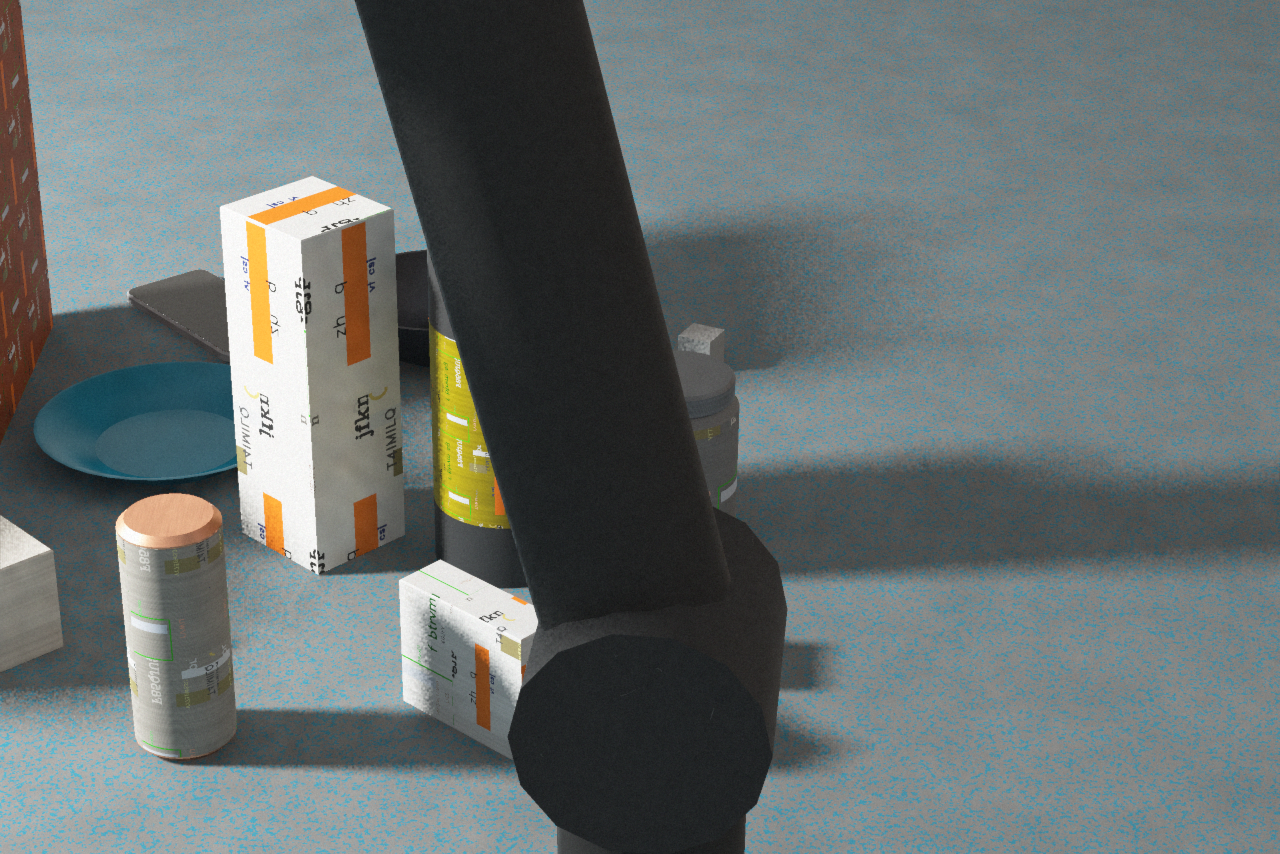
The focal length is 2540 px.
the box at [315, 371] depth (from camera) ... 144 cm
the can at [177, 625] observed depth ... 128 cm
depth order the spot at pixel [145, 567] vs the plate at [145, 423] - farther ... The plate at [145, 423]
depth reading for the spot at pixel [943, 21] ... 245 cm
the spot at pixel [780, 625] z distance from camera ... 108 cm
